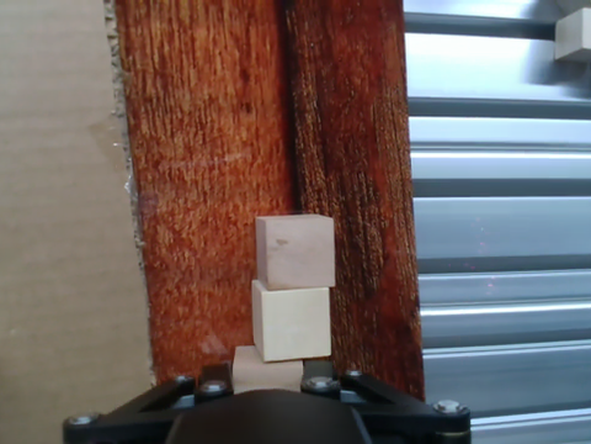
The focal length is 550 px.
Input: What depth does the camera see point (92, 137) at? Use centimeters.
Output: The camera is 23.6 centimeters from point (92, 137).
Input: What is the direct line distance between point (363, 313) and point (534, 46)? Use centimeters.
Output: My estimate is 16.0 centimeters.
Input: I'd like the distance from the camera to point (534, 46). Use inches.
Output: 11.3 inches, roughly.
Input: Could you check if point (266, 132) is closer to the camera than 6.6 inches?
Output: No
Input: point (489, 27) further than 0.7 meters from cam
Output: No
